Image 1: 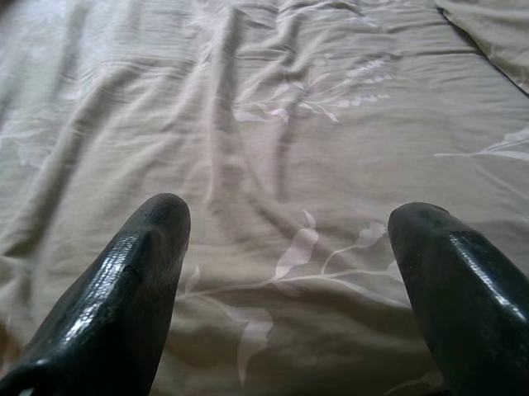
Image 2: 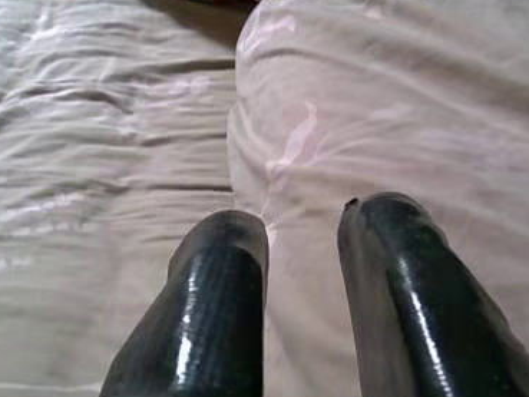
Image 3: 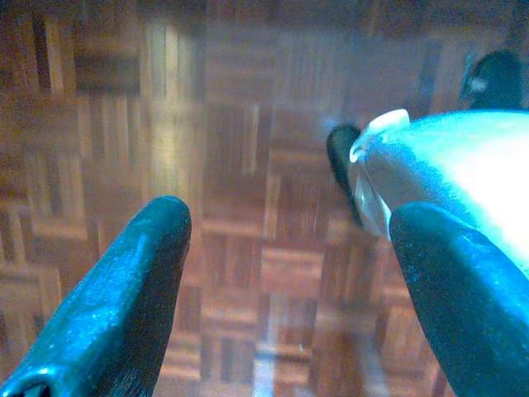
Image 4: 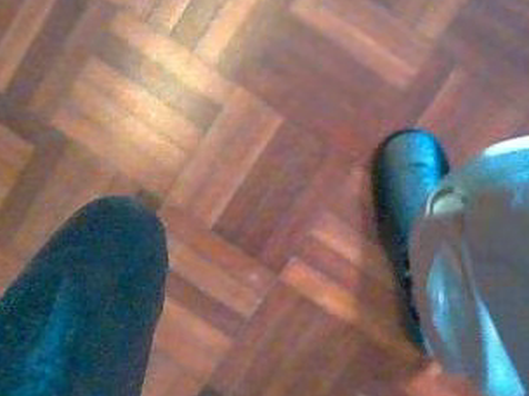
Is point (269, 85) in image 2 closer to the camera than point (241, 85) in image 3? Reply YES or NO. YES
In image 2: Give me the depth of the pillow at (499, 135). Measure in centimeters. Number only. 31.4
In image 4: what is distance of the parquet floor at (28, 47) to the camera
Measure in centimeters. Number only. 67.8
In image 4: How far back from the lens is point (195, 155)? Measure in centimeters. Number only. 67.1
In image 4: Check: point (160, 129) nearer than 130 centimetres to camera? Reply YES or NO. YES
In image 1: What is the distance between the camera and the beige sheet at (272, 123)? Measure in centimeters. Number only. 36.7
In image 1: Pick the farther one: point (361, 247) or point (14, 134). point (14, 134)
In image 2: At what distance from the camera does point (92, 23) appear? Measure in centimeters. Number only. 72.7
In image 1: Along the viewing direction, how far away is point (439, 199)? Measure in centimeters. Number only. 30.6
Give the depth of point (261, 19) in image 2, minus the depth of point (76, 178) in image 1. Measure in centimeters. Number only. 21.2
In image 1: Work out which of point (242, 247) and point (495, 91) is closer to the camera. point (242, 247)
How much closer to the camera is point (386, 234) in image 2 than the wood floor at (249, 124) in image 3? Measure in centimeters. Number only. 54.5
